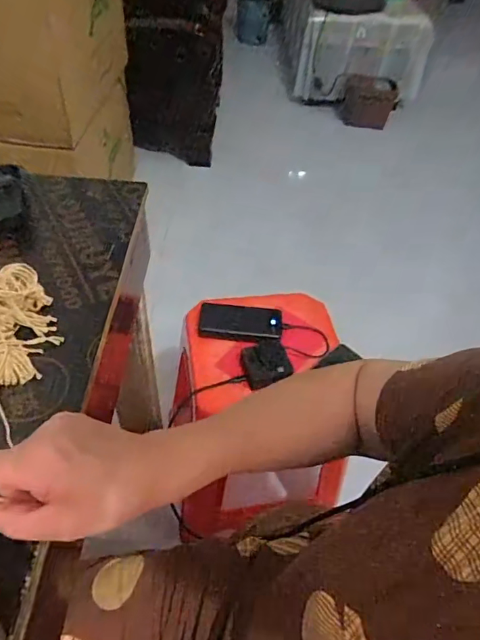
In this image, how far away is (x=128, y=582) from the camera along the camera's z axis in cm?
48.9

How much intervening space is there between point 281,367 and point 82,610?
46.2cm

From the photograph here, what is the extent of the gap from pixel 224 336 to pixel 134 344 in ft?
0.580

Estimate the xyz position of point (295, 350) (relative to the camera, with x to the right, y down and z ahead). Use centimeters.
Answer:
(10.4, 5.7, 86.8)

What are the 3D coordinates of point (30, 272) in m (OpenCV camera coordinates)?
(-0.206, -0.046, 0.458)

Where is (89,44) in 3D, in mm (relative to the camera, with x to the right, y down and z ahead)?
(-415, -760, 1285)

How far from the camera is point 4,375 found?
0.388 m

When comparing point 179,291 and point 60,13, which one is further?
point 179,291

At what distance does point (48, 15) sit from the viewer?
1.117m

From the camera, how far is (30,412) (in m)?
0.375

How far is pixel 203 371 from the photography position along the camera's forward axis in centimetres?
83.5

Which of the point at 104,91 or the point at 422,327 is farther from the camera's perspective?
the point at 422,327

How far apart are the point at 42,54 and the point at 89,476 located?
1285 mm

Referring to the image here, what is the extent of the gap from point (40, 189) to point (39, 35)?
84.6 cm

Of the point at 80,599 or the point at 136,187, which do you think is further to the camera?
the point at 136,187

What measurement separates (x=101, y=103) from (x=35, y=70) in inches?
11.14

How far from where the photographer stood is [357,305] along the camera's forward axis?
8.508ft

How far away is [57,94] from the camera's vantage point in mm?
1320

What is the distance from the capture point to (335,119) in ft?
8.464

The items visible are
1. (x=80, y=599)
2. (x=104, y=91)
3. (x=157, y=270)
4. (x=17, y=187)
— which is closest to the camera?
(x=80, y=599)

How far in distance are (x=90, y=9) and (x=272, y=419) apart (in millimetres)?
1271

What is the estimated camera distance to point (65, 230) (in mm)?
533

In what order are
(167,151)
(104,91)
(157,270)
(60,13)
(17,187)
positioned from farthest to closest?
(157,270), (167,151), (104,91), (60,13), (17,187)
